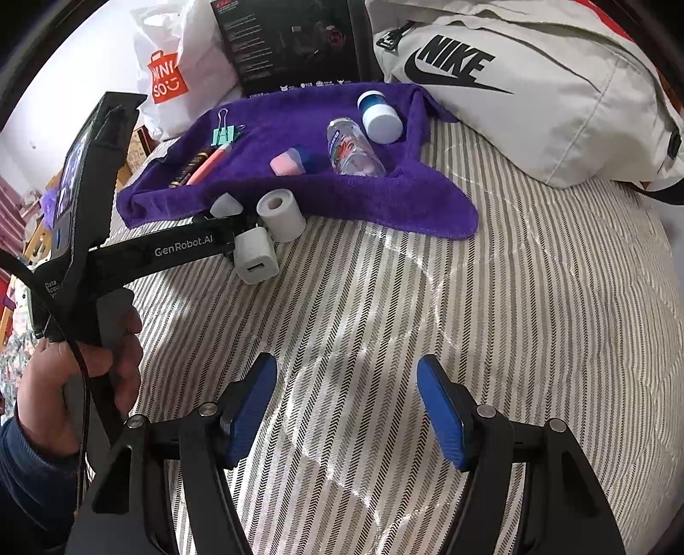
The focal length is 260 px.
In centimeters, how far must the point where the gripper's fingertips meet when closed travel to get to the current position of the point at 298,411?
4.5

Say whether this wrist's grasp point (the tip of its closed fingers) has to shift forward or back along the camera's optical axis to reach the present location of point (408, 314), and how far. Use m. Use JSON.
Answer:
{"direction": "forward", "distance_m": 0.027}

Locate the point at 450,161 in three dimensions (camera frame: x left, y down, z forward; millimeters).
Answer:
(-99, -123, 215)

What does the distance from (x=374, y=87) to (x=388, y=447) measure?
356 millimetres

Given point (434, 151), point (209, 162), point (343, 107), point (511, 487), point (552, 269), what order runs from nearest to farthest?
1. point (511, 487)
2. point (552, 269)
3. point (434, 151)
4. point (209, 162)
5. point (343, 107)

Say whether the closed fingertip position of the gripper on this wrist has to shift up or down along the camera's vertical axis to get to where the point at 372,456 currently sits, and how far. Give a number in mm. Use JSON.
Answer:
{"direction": "down", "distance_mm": 52}

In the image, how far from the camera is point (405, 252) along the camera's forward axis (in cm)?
17.6

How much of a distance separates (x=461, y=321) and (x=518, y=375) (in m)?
0.05

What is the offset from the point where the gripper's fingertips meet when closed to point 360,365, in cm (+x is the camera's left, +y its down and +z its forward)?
(-0.6, 0.6, 1.7)

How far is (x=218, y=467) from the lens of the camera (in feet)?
0.17

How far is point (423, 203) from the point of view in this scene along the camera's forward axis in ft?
0.53

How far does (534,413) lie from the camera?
0.11 metres

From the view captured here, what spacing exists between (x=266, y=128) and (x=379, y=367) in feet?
1.05

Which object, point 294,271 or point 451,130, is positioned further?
point 451,130

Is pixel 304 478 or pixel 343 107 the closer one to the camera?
pixel 304 478

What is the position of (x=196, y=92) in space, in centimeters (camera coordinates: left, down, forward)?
(25.2, -33.3, 29.0)

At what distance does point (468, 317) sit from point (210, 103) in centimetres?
49.8

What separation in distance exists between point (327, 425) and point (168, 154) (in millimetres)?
371

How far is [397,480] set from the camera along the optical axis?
112 mm

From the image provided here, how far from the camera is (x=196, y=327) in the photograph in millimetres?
175

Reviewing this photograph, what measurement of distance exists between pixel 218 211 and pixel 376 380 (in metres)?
0.17

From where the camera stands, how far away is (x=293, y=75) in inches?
12.05

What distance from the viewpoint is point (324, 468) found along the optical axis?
0.12 metres

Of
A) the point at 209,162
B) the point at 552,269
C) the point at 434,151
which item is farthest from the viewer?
the point at 209,162

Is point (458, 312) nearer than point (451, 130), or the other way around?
point (458, 312)

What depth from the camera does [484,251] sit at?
0.17m

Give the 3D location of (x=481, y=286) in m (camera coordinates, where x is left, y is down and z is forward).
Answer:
(-0.087, -0.003, 0.156)
